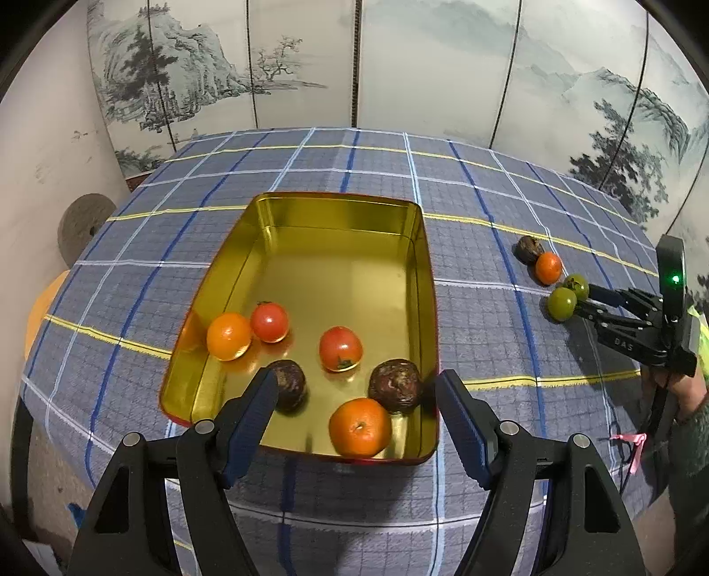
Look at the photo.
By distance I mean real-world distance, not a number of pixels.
The distance of point <305, 169> from point <267, 246> is about 18.8 cm.
Point <288, 465> has a depth from the camera of 15.8 cm.
Of point <219, 276> and point <309, 502>, the one sitting further away is point <219, 276>.
The estimated depth of point <267, 246> from the camera is 28.1 cm.
Point <305, 169> lies at roughly 39.4 cm from the camera.
Of point <268, 294> and point <410, 517>, the shallower in depth is point <410, 517>.
